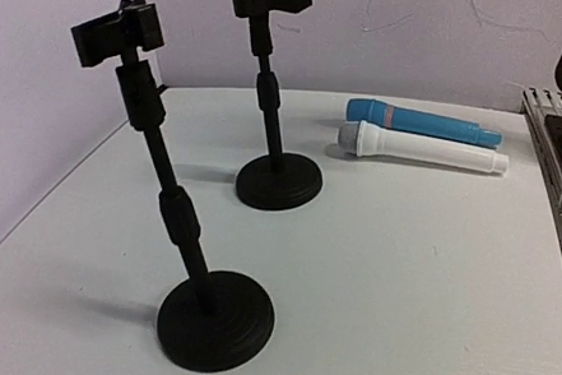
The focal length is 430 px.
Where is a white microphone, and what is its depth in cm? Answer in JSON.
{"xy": [361, 139], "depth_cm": 55.7}
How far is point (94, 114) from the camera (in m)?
0.721
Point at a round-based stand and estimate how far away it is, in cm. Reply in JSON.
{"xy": [201, 343], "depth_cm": 36.4}
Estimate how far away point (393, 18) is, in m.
0.680
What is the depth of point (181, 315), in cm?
38.9
